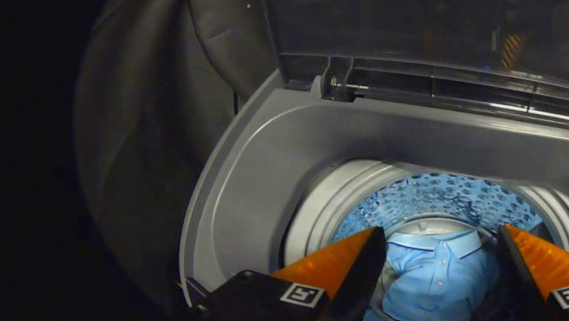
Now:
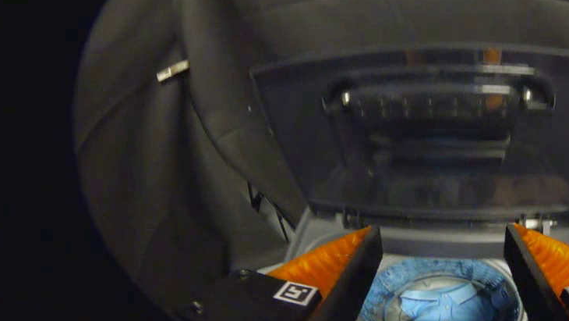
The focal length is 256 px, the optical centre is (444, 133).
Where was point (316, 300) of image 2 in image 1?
on the gripper
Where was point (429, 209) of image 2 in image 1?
[467, 68]
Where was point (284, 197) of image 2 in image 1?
hidden
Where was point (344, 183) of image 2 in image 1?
[339, 16]
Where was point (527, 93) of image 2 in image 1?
out of view
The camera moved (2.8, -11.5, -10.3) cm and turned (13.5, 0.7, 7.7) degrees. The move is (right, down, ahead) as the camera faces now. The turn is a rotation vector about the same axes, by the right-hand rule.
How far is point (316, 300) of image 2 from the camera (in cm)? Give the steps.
Match in image 1: it moves with the camera, so can't triangulate
Depth ≈ 6.3 cm
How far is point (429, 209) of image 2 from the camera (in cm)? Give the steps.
Match in image 1: (467, 68)
Lens distortion: too large to triangulate
Depth ≈ 28.8 cm
